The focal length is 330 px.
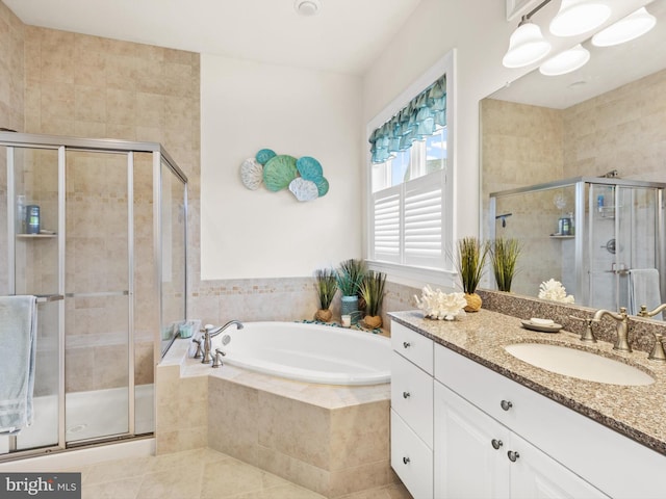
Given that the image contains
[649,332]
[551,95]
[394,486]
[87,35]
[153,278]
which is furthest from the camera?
[87,35]

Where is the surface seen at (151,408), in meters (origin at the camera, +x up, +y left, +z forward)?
(-0.99, 1.13, 2.09)

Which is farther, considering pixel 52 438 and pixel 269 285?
pixel 269 285

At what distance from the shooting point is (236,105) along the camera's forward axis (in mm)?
2988

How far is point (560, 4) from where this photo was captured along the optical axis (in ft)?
4.45

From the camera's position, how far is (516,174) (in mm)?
1596

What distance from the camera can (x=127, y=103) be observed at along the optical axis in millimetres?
2713

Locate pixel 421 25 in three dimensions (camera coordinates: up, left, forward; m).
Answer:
(1.52, -0.60, 2.26)

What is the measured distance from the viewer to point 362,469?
1.66 m

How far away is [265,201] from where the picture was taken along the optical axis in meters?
3.06

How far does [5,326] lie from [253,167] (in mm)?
1963

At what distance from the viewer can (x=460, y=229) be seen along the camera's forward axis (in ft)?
6.41

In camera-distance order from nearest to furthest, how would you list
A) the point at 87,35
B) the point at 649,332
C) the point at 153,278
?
the point at 649,332 → the point at 153,278 → the point at 87,35

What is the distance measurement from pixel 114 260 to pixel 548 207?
8.15 ft

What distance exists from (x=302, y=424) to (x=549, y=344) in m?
1.19

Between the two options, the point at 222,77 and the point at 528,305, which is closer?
the point at 528,305

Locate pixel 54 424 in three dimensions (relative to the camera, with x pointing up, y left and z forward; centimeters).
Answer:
(-99, 157, 188)

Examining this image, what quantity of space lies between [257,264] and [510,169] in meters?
2.17

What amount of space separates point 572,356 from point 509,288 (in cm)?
54

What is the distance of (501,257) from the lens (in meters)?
1.68

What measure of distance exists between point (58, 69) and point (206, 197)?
56.0 inches

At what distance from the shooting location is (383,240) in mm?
2906

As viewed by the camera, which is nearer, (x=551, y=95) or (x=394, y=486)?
(x=551, y=95)
